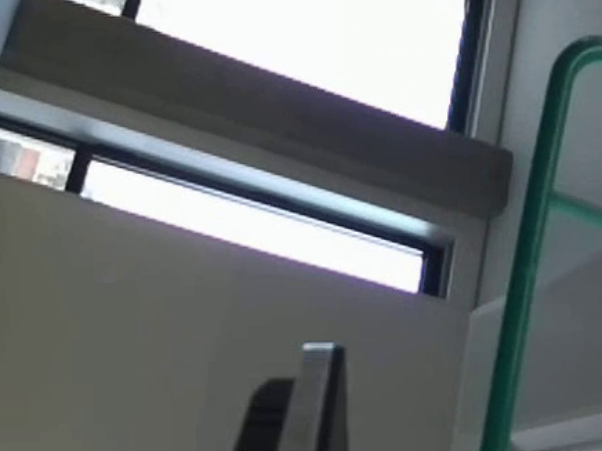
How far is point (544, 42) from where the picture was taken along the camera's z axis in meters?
4.113

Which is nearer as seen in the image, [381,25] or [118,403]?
[118,403]

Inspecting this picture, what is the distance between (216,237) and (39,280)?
2.345 feet

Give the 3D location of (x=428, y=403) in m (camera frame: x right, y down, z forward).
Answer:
(0.556, 0.772, 4.029)

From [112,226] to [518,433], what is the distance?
6.647 ft

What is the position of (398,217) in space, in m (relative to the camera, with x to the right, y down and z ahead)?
(0.462, -0.038, 4.408)

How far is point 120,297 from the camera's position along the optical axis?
12.691 ft

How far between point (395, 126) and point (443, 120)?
1.876ft

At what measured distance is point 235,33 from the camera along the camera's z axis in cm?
471.3

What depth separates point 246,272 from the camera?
4.022 meters

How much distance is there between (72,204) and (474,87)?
2075 millimetres

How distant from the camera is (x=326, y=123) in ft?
14.072

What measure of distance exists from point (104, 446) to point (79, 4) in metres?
1.839

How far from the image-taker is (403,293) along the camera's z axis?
4.171 metres

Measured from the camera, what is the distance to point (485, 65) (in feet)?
15.521

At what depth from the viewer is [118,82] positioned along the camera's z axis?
13.530 feet

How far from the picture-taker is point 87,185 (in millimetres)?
4340

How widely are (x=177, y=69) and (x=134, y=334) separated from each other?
1164 millimetres

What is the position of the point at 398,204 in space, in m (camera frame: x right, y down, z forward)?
(0.458, -0.096, 4.379)
